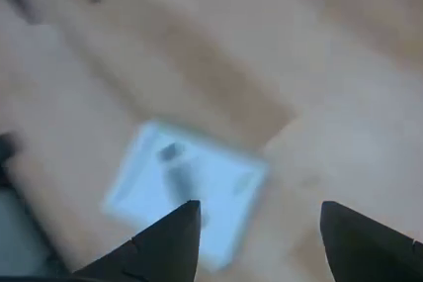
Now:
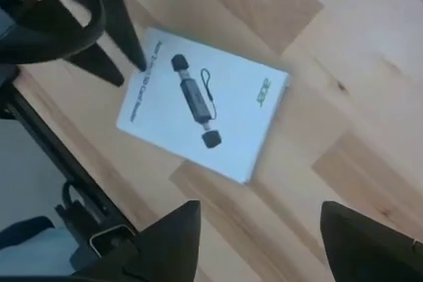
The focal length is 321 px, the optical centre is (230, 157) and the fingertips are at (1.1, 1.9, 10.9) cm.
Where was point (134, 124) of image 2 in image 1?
[122, 203]
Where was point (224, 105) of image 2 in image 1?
[208, 191]
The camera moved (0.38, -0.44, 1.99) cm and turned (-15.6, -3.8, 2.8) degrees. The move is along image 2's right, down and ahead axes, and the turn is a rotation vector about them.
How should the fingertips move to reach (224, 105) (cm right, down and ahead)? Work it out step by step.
Same point in image 1: (208, 191)
Lens distortion: small
With the camera's turn undone = (208, 191) rotated by (15.6, 3.8, -2.8) degrees = (229, 104)
Disparity in x = 229 - 224 = 5 px, too small to triangulate
Depth by eye ~ 23.9 cm
Right of the camera = (x - centre x) * depth / focal length = (224 - 230) * 23.9 / 321 = -0.4 cm
Down from the camera = (y - centre y) * depth / focal length = (105 - 157) * 23.9 / 321 = -3.9 cm
From the fingertips = (right, down, depth) - fingertips = (-0.4, -3.9, 23.9) - (1.1, 1.9, 10.9) = (-1.5, -5.8, 13.0) cm
Is that point where the fingertips would close? no
